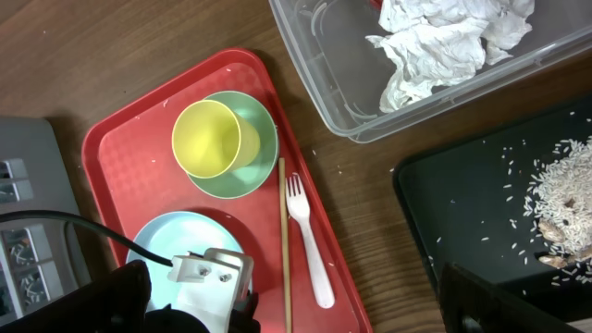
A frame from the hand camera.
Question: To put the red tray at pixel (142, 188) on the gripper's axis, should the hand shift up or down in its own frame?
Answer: Down

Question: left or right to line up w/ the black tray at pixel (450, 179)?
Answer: Right

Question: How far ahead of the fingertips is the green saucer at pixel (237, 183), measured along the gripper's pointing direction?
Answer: 23.0 centimetres

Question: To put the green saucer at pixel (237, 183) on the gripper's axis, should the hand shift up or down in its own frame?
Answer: Down

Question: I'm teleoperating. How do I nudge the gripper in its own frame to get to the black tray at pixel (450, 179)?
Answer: Right by 16.8 centimetres; down by 7.6 centimetres; forward by 21.5 centimetres

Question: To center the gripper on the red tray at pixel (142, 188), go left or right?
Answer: Left

